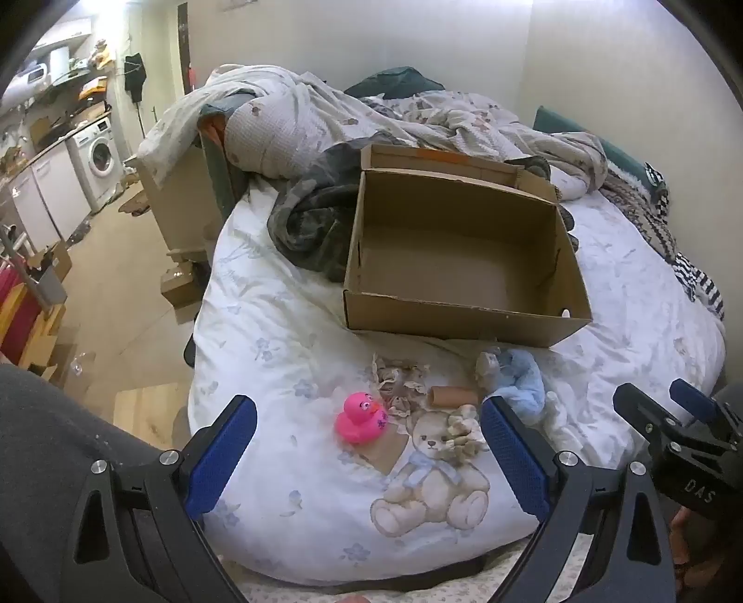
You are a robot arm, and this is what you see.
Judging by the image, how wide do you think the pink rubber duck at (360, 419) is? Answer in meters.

0.041 m.

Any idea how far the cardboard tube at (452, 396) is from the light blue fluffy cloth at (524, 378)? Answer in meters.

0.079 m.

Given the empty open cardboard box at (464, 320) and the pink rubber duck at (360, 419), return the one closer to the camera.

The pink rubber duck.

